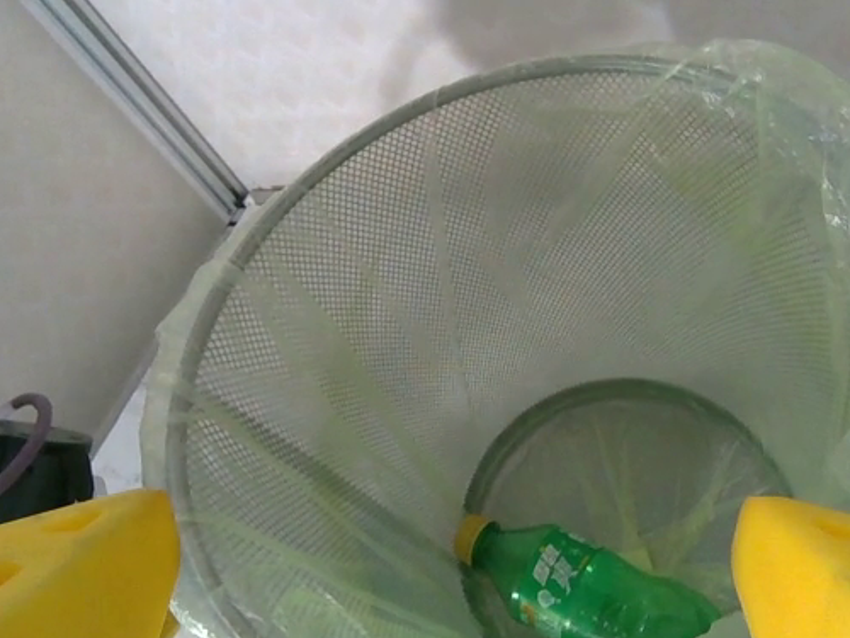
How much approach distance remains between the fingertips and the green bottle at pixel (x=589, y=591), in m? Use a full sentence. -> The fingertips would draw even with the green bottle at pixel (x=589, y=591) after a forward move of 0.194 m.
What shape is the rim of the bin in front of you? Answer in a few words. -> Round, like a circle
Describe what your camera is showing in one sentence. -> I'm looking down between two yellow gripper fingers into a mesh bin lined with a thin pale green plastic bag, with a green plastic bottle with a yellow cap lying at the bottom.
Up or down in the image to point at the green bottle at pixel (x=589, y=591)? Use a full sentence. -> In the gripper's camera frame, the direction toward the green bottle at pixel (x=589, y=591) is down.
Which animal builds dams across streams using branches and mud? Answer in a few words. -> The beaver
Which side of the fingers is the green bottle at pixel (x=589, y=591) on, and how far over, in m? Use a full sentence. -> Measured sideways from the fingers, the position of the green bottle at pixel (x=589, y=591) is 0.074 m to the right.
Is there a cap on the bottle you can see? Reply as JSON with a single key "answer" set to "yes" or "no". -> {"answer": "yes"}
